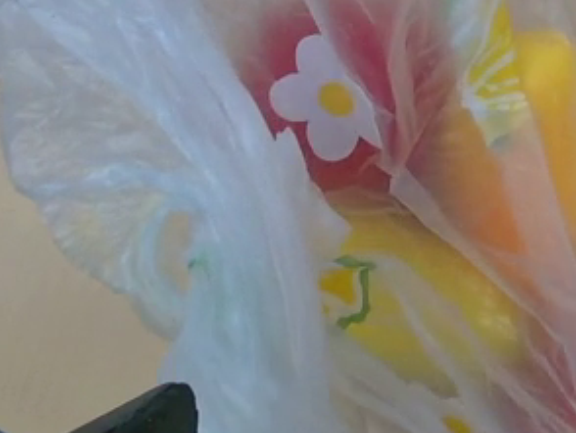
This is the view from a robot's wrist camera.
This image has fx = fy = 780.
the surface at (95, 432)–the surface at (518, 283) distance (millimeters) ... 204
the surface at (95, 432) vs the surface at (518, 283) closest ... surface at (95, 432)
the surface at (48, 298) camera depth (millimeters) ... 455
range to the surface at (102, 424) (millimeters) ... 123
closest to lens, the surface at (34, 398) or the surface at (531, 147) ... surface at (531, 147)
